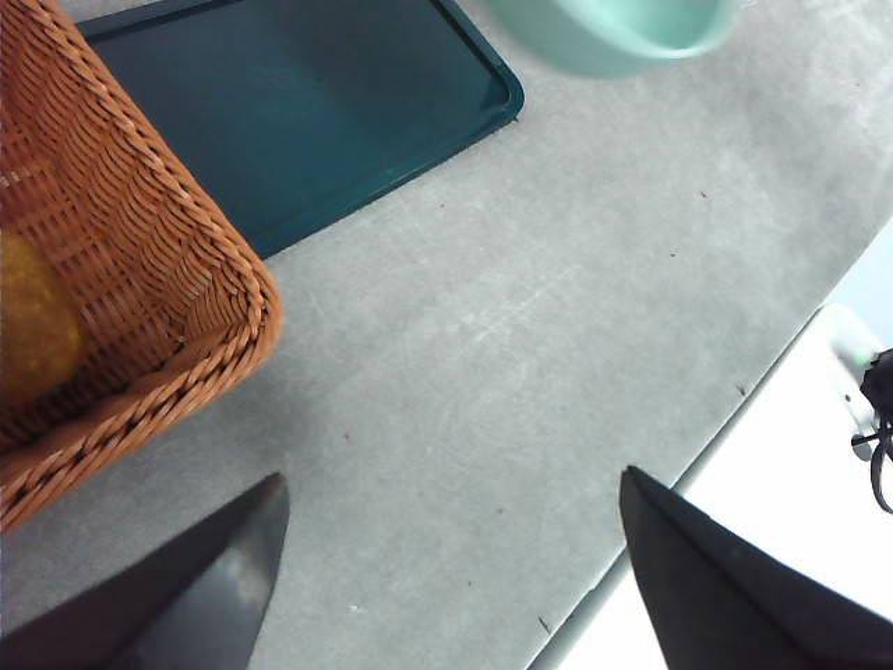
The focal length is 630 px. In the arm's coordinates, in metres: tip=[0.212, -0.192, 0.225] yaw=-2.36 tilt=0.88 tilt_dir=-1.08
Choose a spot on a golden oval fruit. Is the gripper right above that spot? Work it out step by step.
Golden oval fruit: pixel (32, 332)
Where the gripper would land: (317, 588)
Error right in the picture ~ -0.124 m
Error up in the picture ~ 0.082 m
Picture right, in the arm's axes = (cos(yaw), sin(yaw)) = (cos(-2.36), sin(-2.36)) = (-0.710, -0.704)
Picture up, in the arm's axes = (-sin(yaw), cos(yaw)) = (0.704, -0.710)
Move = error right * picture right + error up * picture up = -0.124 * (-0.710, -0.704) + 0.082 * (0.704, -0.710) = (0.146, 0.029) m
Target = tip + move = (0.212, -0.192) + (0.146, 0.029) = (0.358, -0.163) m
Distance to move = sqrt(0.146**2 + 0.029**2) = 0.149 m
Lined up (within 0.02 m)? 0.149 >= 0.02, so no
